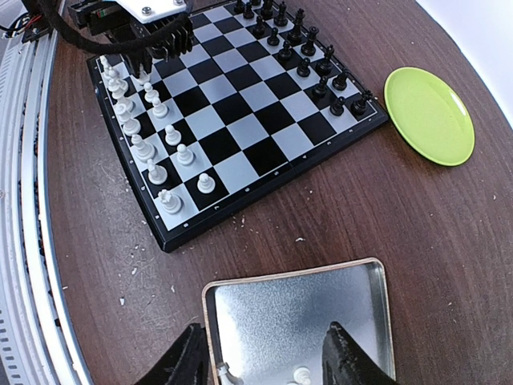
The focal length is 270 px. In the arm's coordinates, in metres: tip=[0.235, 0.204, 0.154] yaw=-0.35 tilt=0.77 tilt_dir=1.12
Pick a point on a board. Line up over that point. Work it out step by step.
Board: at (250, 118)
Going straight down, the gripper lands at: (248, 307)
Error right in the image: about 0.000 m
Error up in the image: about 0.180 m
Image right, in the arm's axes = (cos(yaw), sin(yaw)) = (cos(-0.35), sin(-0.35)) = (0.939, -0.343)
Image up, in the arm's axes = (-sin(yaw), cos(yaw)) = (0.343, 0.939)
Move = error right * image right + error up * image up = 0.000 * (0.939, -0.343) + 0.180 * (0.343, 0.939) = (0.062, 0.169) m
New position = tip + move = (0.235, 0.204) + (0.062, 0.169) = (0.297, 0.373) m
Distance to move = sqrt(0.062^2 + 0.169^2) = 0.180 m
Lined up before moving (within 0.02 m)? 0.180 >= 0.02, so no
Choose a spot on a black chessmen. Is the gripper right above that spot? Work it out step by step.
Black chessmen: at (309, 48)
Going straight down, the gripper lands at: (248, 307)
Error right in the image: about 0.070 m
Error up in the image: about 0.285 m
Image right, in the arm's axes = (cos(yaw), sin(yaw)) = (cos(-0.35), sin(-0.35)) = (0.939, -0.343)
Image up, in the arm's axes = (-sin(yaw), cos(yaw)) = (0.343, 0.939)
Move = error right * image right + error up * image up = 0.070 * (0.939, -0.343) + 0.285 * (0.343, 0.939) = (0.163, 0.244) m
New position = tip + move = (0.235, 0.204) + (0.163, 0.244) = (0.398, 0.448) m
Distance to move = sqrt(0.163^2 + 0.244^2) = 0.293 m
Lined up (within 0.02 m)? 0.293 >= 0.02, so no
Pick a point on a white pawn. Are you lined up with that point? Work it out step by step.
White pawn: at (145, 150)
Going straight down, the gripper lands at: (248, 307)
Error right in the image: about -0.100 m
Error up in the image: about 0.139 m
Image right, in the arm's axes = (cos(yaw), sin(yaw)) = (cos(-0.35), sin(-0.35)) = (0.939, -0.343)
Image up, in the arm's axes = (-sin(yaw), cos(yaw)) = (0.343, 0.939)
Move = error right * image right + error up * image up = -0.100 * (0.939, -0.343) + 0.139 * (0.343, 0.939) = (-0.046, 0.165) m
New position = tip + move = (0.235, 0.204) + (-0.046, 0.165) = (0.189, 0.369) m
Distance to move = sqrt((-0.046)^2 + 0.165^2) = 0.171 m
Lined up (within 0.02 m)? 0.171 >= 0.02, so no
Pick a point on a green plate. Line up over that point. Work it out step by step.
Green plate: at (430, 115)
Going straight down, the gripper lands at: (248, 307)
Error right in the image: about 0.239 m
Error up in the image: about 0.216 m
Image right, in the arm's axes = (cos(yaw), sin(yaw)) = (cos(-0.35), sin(-0.35)) = (0.939, -0.343)
Image up, in the arm's axes = (-sin(yaw), cos(yaw)) = (0.343, 0.939)
Move = error right * image right + error up * image up = 0.239 * (0.939, -0.343) + 0.216 * (0.343, 0.939) = (0.299, 0.121) m
New position = tip + move = (0.235, 0.204) + (0.299, 0.121) = (0.534, 0.325) m
Distance to move = sqrt(0.299^2 + 0.121^2) = 0.323 m
Lined up before moving (within 0.02 m)? 0.323 >= 0.02, so no
